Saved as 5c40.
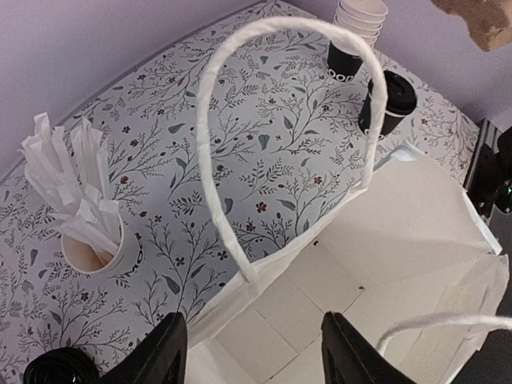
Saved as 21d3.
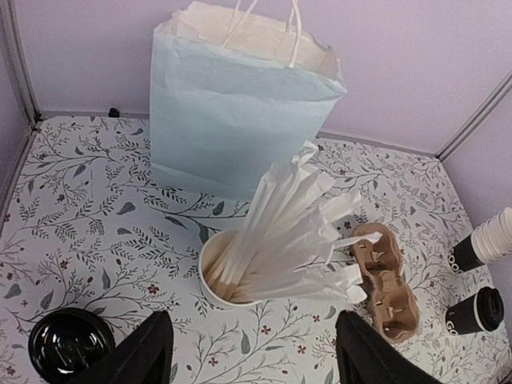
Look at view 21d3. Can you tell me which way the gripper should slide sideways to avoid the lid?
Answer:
right
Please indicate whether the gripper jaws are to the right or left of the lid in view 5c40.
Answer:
left
